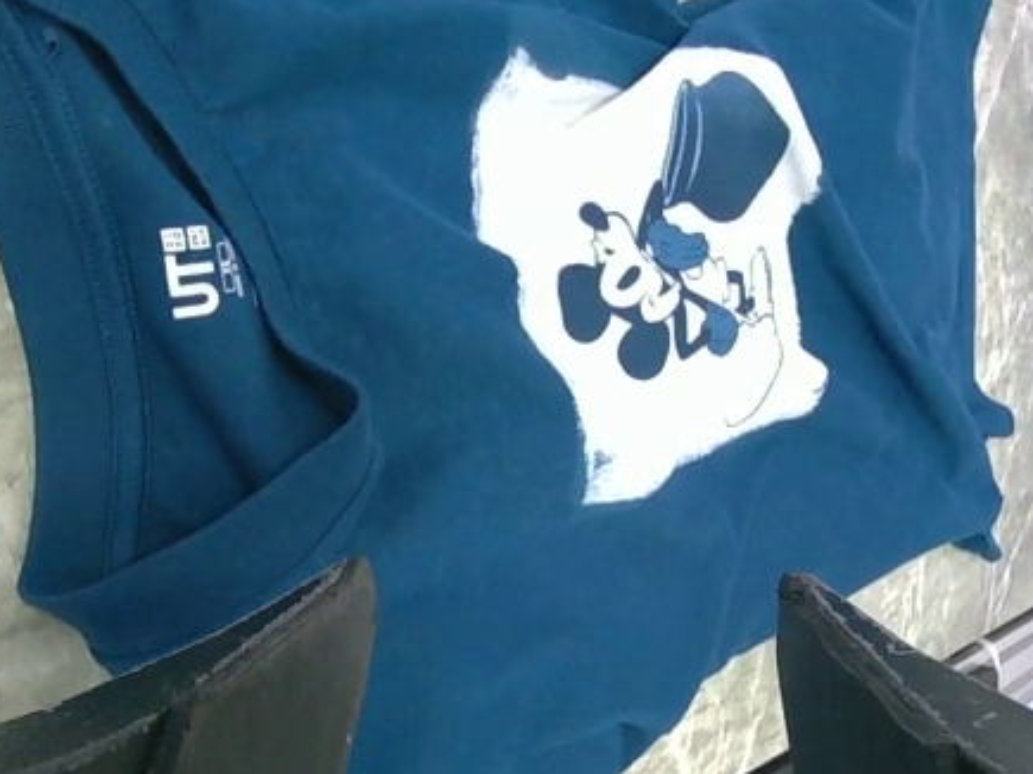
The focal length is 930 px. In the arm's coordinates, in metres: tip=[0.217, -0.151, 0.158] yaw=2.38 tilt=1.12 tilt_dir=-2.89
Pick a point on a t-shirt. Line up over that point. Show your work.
T-shirt: at (461, 259)
Going straight down, the gripper lands at: (222, 539)
Gap right in the image ≈ 0.083 m
Gap up in the image ≈ 0.085 m
Image right, in the arm's axes = (cos(yaw), sin(yaw)) = (cos(2.38), sin(2.38)) = (-0.724, 0.690)
Image up, in the arm's axes = (-sin(yaw), cos(yaw)) = (-0.690, -0.724)
Move = gap right × image right + gap up × image up = 0.083 × (-0.724, 0.690) + 0.085 × (-0.690, -0.724) = (-0.119, -0.004) m
Target = tip + move = (0.217, -0.151) + (-0.119, -0.004) = (0.098, -0.155) m
Length of the move = √((-0.119)² + (-0.004)²) = 0.119 m
Lined up before the move (within 0.02 m)? 0.119 ≥ 0.02, so no
